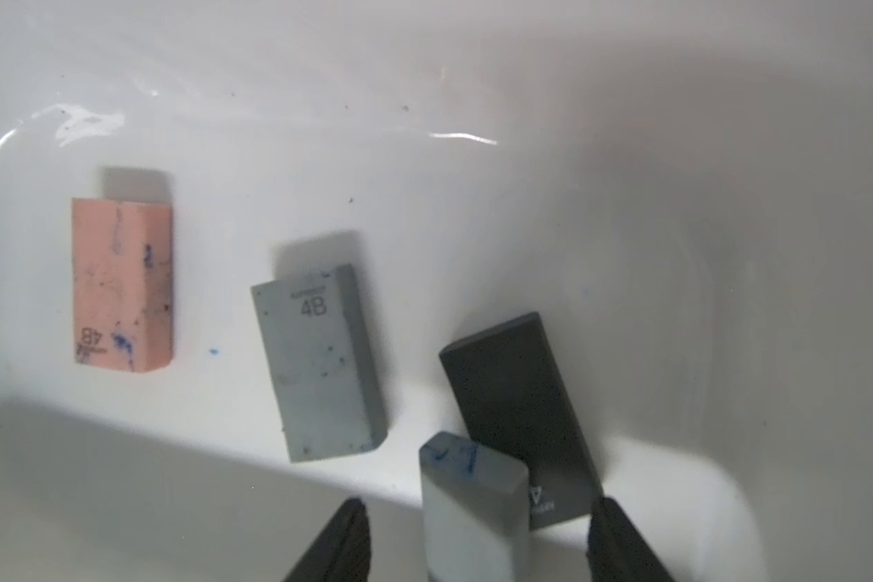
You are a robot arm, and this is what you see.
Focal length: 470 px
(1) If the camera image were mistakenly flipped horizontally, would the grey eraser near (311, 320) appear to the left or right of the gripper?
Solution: right
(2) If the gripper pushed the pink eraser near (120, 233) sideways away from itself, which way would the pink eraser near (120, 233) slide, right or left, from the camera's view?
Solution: left
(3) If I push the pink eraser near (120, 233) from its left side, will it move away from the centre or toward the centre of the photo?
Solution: toward the centre
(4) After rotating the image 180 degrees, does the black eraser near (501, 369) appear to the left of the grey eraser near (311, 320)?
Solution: yes
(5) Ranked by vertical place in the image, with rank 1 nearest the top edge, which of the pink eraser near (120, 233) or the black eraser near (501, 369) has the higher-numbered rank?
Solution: the black eraser
